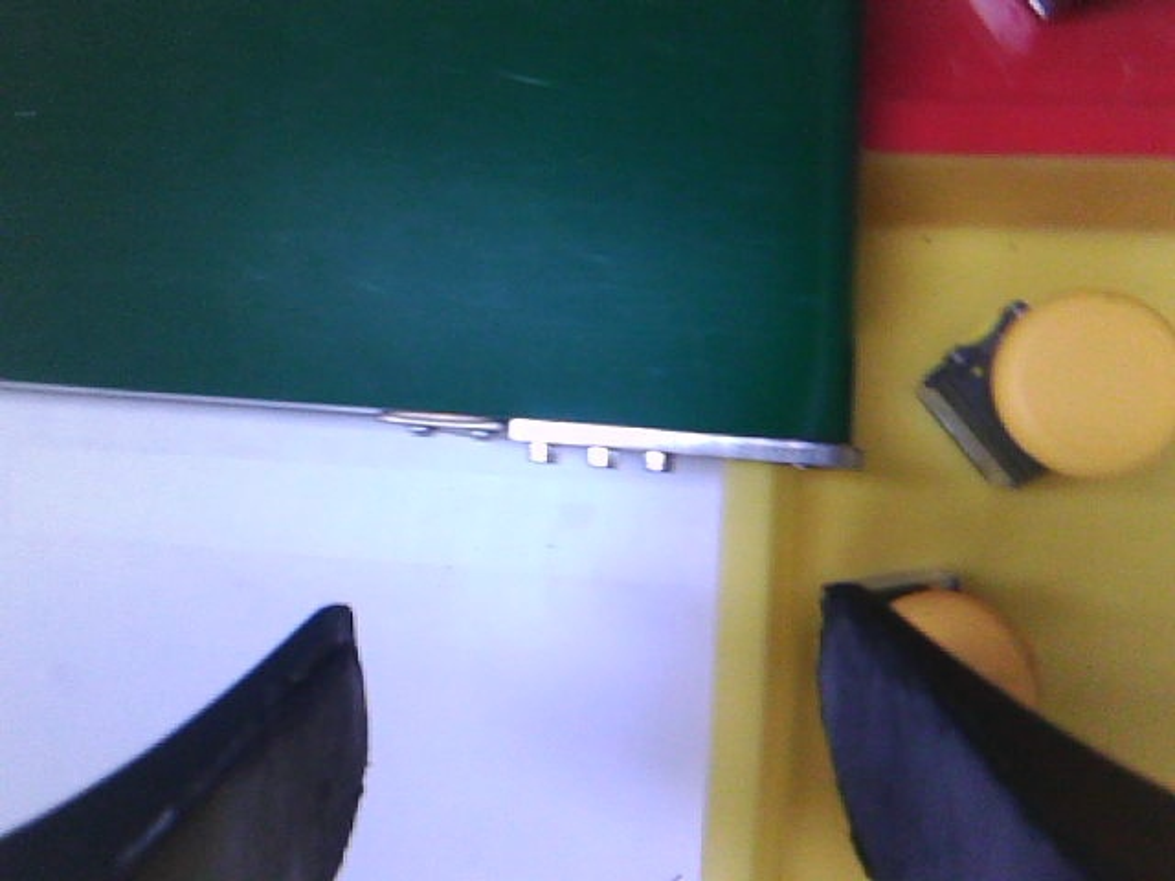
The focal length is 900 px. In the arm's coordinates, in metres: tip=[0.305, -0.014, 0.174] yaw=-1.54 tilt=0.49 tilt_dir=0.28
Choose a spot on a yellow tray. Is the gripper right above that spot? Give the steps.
Yellow tray: pixel (806, 551)
Spot straight below the gripper: (671, 585)
Error right in the picture ≈ 0.040 m
Error up in the picture ≈ 0.010 m
Picture right, in the arm's axes = (cos(yaw), sin(yaw)) = (cos(-1.54), sin(-1.54)) = (0.031, -1.000)
Picture up, in the arm's axes = (-sin(yaw), cos(yaw)) = (1.000, 0.031)
Move = error right × picture right + error up × picture up = 0.040 × (0.031, -1.000) + 0.010 × (1.000, 0.031) = (0.011, -0.040) m
Goal = tip + move = (0.305, -0.014) + (0.011, -0.040) = (0.316, -0.054) m
Length of the move = √(0.011² + (-0.040)²) = 0.041 m
Lined up (within 0.02 m)? 0.041 ≥ 0.02, so no
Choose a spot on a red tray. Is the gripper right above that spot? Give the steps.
Red tray: pixel (1030, 101)
Spot straight below the gripper: (671, 585)
Error right in the picture ≈ 0.099 m
Error up in the picture ≈ 0.124 m
Picture right, in the arm's axes = (cos(yaw), sin(yaw)) = (cos(-1.54), sin(-1.54)) = (0.031, -1.000)
Picture up, in the arm's axes = (-sin(yaw), cos(yaw)) = (1.000, 0.031)
Move = error right × picture right + error up × picture up = 0.099 × (0.031, -1.000) + 0.124 × (1.000, 0.031) = (0.127, -0.095) m
Goal = tip + move = (0.305, -0.014) + (0.127, -0.095) = (0.432, -0.109) m
Length of the move = √(0.127² + (-0.095)²) = 0.159 m
Lined up (within 0.02 m)? 0.159 ≥ 0.02, so no
